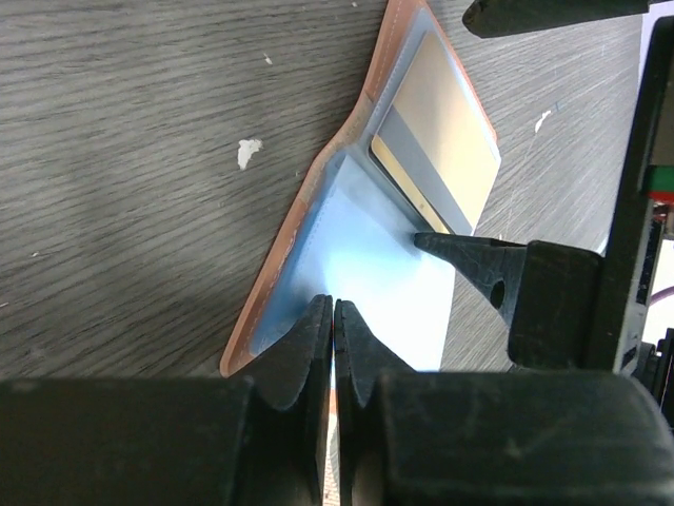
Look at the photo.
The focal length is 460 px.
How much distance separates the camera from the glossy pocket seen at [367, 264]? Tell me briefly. That's 16.9 cm.
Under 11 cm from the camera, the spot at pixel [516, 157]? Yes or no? no
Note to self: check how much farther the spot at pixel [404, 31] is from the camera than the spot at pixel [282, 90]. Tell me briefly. About 2.8 cm.
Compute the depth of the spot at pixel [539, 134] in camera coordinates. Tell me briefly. Looks like 29.3 cm.
